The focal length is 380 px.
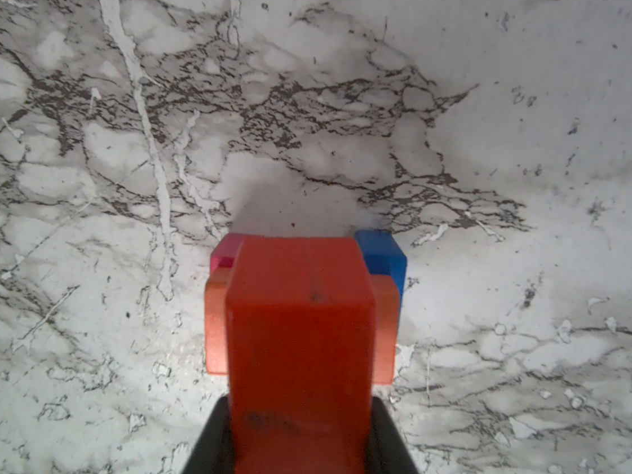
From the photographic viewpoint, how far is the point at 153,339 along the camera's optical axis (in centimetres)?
17.1

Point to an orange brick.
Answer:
(213, 325)

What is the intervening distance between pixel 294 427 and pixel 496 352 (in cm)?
12.0

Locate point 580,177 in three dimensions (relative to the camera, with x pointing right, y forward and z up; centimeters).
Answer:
(10.4, 15.1, 2.2)

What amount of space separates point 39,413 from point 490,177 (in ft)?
0.74

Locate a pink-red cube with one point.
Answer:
[226,252]

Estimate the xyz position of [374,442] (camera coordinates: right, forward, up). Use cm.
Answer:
(1.2, 8.1, -3.9)

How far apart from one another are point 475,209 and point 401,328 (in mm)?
56

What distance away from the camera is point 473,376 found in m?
0.17

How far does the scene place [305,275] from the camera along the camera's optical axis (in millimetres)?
81

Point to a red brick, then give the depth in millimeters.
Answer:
[300,348], 76 millimeters

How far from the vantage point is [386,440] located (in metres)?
0.08

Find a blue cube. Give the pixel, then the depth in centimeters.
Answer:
[384,257], 12.9 centimeters

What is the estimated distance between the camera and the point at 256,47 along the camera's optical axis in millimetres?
140

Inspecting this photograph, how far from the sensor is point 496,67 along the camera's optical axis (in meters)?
0.14

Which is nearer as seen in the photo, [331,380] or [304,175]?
[331,380]

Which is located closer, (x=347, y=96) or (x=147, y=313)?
(x=347, y=96)

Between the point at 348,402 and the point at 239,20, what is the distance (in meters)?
0.13

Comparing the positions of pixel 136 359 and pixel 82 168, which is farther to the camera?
pixel 136 359

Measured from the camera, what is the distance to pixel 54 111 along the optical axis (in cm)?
14.7

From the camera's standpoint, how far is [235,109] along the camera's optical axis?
5.76 inches
